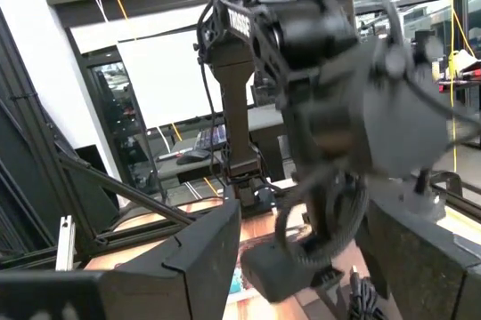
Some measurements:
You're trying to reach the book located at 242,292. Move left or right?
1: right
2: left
2
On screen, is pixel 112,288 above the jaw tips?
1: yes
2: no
2
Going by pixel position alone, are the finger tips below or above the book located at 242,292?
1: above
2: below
1
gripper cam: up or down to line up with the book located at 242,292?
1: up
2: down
2
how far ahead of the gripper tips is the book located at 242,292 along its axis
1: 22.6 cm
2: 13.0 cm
1
